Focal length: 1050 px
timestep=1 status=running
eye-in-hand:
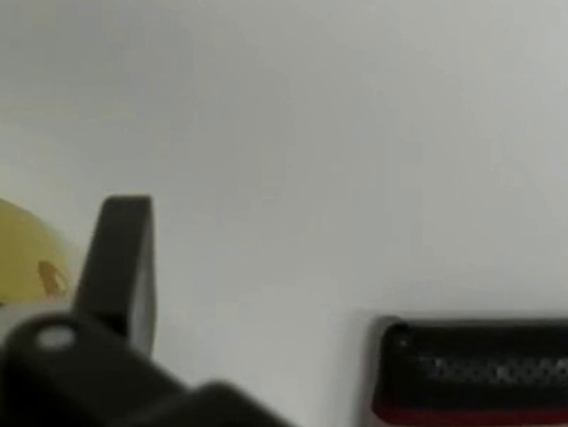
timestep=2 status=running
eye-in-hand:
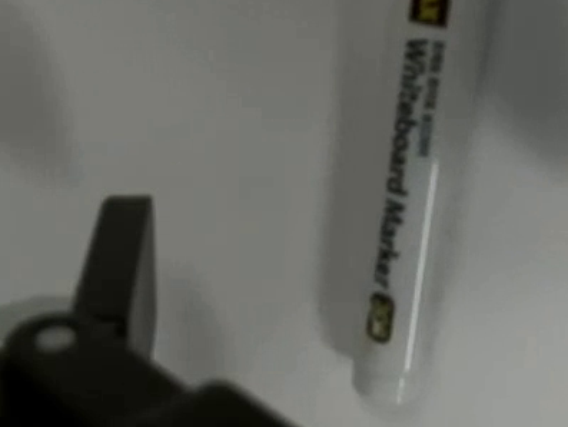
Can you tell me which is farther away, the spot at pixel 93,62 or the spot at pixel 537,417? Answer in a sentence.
Between the spot at pixel 93,62 and the spot at pixel 537,417, the greater distance from the camera belongs to the spot at pixel 537,417.

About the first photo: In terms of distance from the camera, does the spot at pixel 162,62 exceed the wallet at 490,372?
no

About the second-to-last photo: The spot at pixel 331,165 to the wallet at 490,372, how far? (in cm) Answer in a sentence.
distance from the spot at pixel 331,165 to the wallet at 490,372 is roughly 11.3 cm

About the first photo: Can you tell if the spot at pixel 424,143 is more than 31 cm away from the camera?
yes

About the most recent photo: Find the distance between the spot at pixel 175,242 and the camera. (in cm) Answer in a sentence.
The spot at pixel 175,242 is at a depth of 19.0 cm.

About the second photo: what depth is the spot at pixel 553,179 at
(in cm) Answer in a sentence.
The depth at the spot at pixel 553,179 is 19.0 cm.

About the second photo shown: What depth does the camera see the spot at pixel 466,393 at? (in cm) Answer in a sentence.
Relative to the camera, the spot at pixel 466,393 sits at a depth of 20.5 cm.

